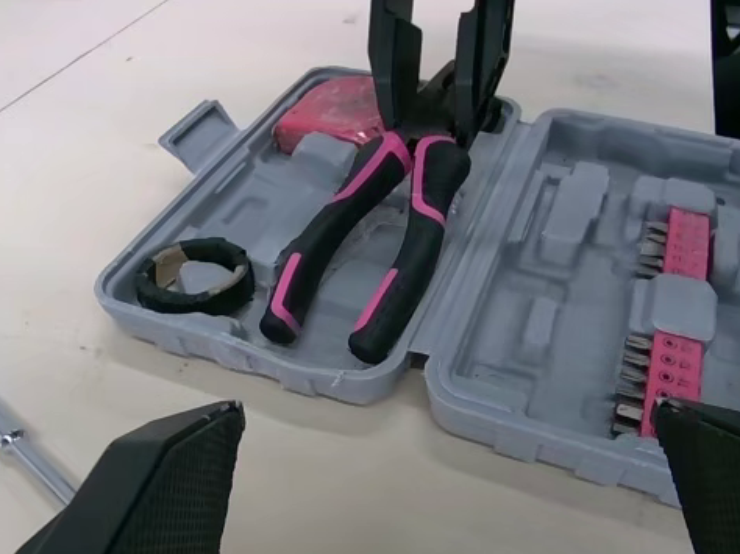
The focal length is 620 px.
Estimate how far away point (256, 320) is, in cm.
23.2
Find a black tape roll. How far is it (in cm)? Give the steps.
Location: (156, 273)
Edge pixels: (135, 276), (252, 276)
Size in the image = 252 − 135 = 117 px
Physical size ≈ 4.6 cm
Depth = focal length × physical size / size in the image = 620 × 4.6 / 117 = 24.4 cm
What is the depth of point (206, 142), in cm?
27.9
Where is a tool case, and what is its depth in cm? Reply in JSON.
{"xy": [523, 320], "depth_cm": 22.3}
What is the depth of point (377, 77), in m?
0.25
